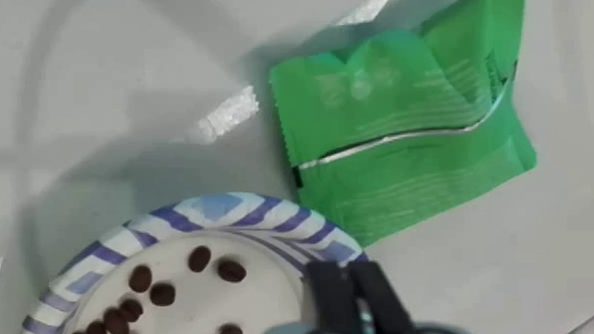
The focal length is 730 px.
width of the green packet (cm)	8.9
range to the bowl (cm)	23.6
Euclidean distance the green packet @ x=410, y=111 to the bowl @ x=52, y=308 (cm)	14.3
